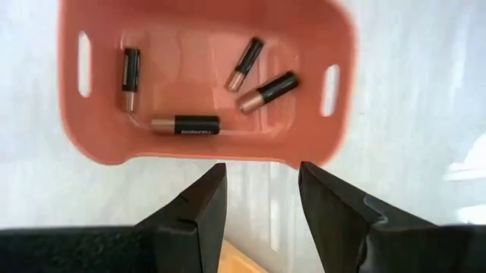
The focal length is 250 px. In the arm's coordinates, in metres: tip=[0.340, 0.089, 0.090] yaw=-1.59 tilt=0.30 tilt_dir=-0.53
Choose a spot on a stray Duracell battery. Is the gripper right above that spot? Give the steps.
Stray Duracell battery: at (179, 124)
Where the gripper would land: (246, 157)
Offset right in the picture: about -0.043 m
Offset up in the picture: about 0.019 m
Picture right, in the arm's axes = (cos(yaw), sin(yaw)) = (cos(-1.59), sin(-1.59)) = (-0.019, -1.000)
Picture up, in the arm's axes = (-sin(yaw), cos(yaw)) = (1.000, -0.019)
Move = offset right * picture right + offset up * picture up = -0.043 * (-0.019, -1.000) + 0.019 * (1.000, -0.019) = (0.020, 0.043) m
Goal = tip + move = (0.340, 0.089) + (0.020, 0.043) = (0.360, 0.132) m
Distance to move = sqrt(0.020^2 + 0.043^2) = 0.047 m
Lined up (within 0.02 m)? 0.047 >= 0.02, so no
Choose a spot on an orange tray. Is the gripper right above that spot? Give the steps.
Orange tray: at (191, 34)
Where the gripper would land: (246, 157)
Offset right in the picture: about -0.035 m
Offset up in the picture: about 0.082 m
Picture right, in the arm's axes = (cos(yaw), sin(yaw)) = (cos(-1.59), sin(-1.59)) = (-0.019, -1.000)
Picture up, in the arm's axes = (-sin(yaw), cos(yaw)) = (1.000, -0.019)
Move = offset right * picture right + offset up * picture up = -0.035 * (-0.019, -1.000) + 0.082 * (1.000, -0.019) = (0.083, 0.033) m
Goal = tip + move = (0.340, 0.089) + (0.083, 0.033) = (0.423, 0.122) m
Distance to move = sqrt(0.083^2 + 0.033^2) = 0.089 m
Lined up (within 0.02 m)? 0.089 >= 0.02, so no
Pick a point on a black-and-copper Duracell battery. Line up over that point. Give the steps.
Black-and-copper Duracell battery: at (254, 48)
Where the gripper would land: (246, 157)
Offset right in the picture: about 0.009 m
Offset up in the picture: about 0.074 m
Picture right, in the arm's axes = (cos(yaw), sin(yaw)) = (cos(-1.59), sin(-1.59)) = (-0.019, -1.000)
Picture up, in the arm's axes = (-sin(yaw), cos(yaw)) = (1.000, -0.019)
Move = offset right * picture right + offset up * picture up = 0.009 * (-0.019, -1.000) + 0.074 * (1.000, -0.019) = (0.074, -0.010) m
Goal = tip + move = (0.340, 0.089) + (0.074, -0.010) = (0.414, 0.079) m
Distance to move = sqrt(0.074^2 + (-0.010)^2) = 0.075 m
Lined up to begin with (within 0.02 m)? 0.075 >= 0.02, so no
